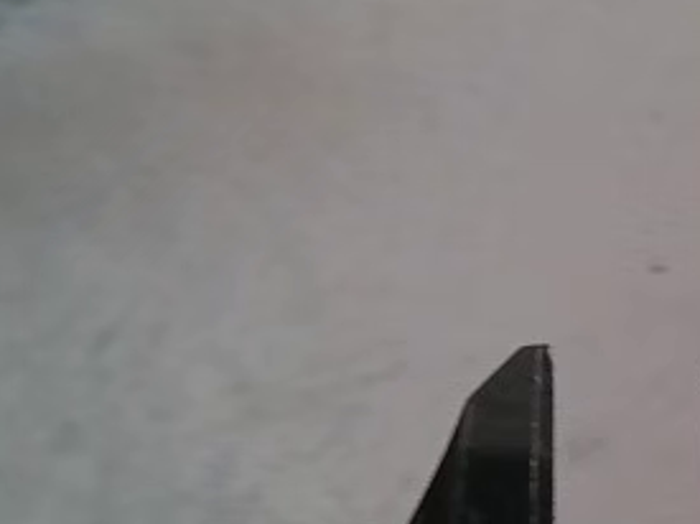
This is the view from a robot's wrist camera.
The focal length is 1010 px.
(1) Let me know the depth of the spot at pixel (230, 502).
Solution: 192 mm
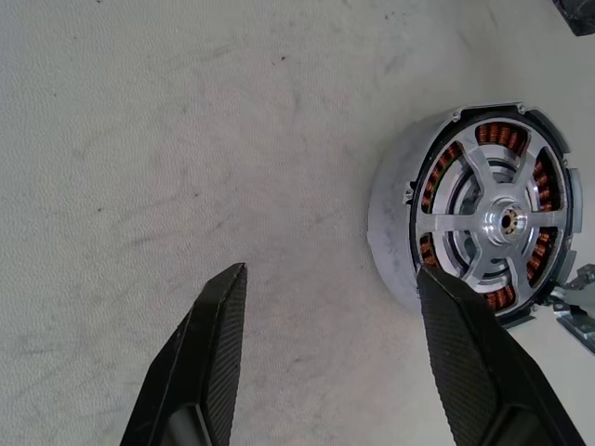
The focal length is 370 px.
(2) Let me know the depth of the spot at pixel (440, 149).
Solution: 148 mm
